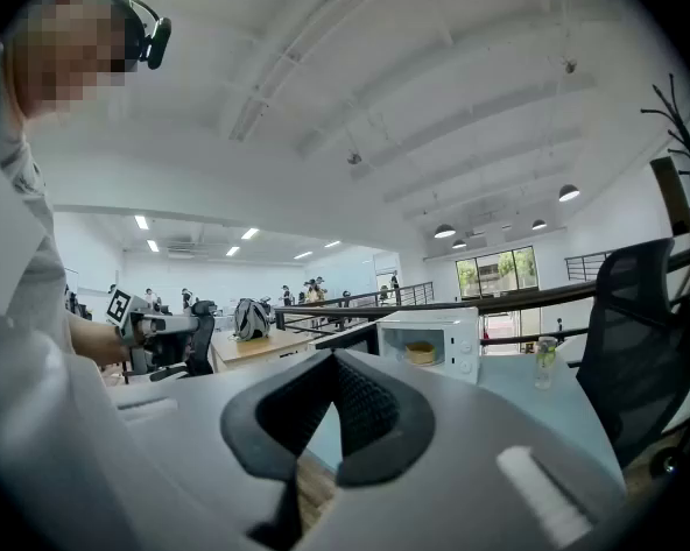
the spot at pixel (398, 316) depth value ... 0.94 m
depth to the spot at pixel (308, 185) ... 3.09 m
which nearer the spot at pixel (400, 168) or the spot at pixel (259, 153) ... the spot at pixel (259, 153)
the spot at pixel (430, 182) z-depth ... 3.97 m
viewer distance to the spot at pixel (196, 214) ... 1.67 m
measured distance the spot at pixel (430, 182) to the spot at pixel (398, 316) ... 4.42 m
the spot at pixel (196, 214) to the spot at pixel (259, 153) straight line ... 1.54 m
d(the spot at pixel (400, 168), the spot at pixel (308, 185)) ... 2.25 m
